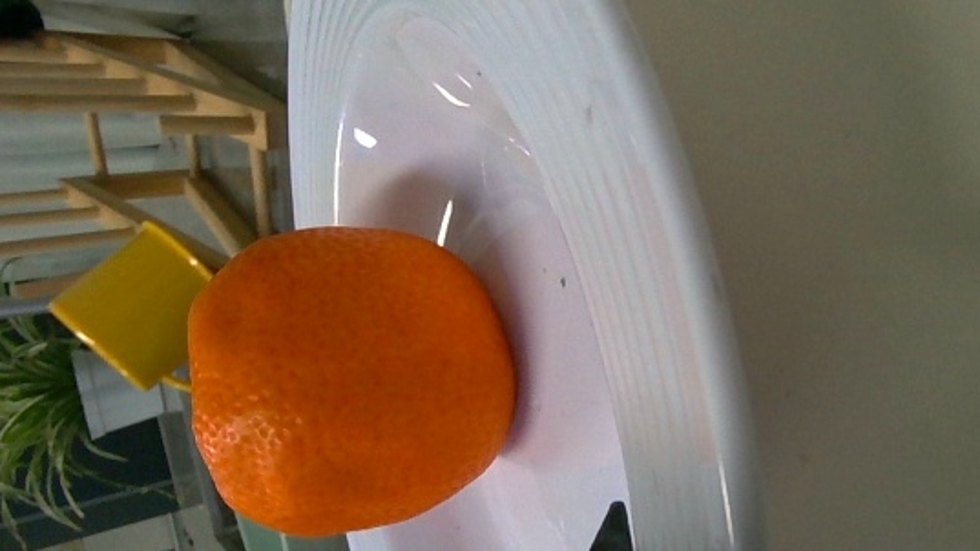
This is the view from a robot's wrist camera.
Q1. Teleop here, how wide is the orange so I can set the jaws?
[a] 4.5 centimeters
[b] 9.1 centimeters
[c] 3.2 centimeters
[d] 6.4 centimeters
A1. [d]

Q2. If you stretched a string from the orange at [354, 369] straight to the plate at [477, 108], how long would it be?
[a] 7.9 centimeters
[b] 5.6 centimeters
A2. [b]

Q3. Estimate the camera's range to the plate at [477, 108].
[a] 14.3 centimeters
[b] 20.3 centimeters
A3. [a]

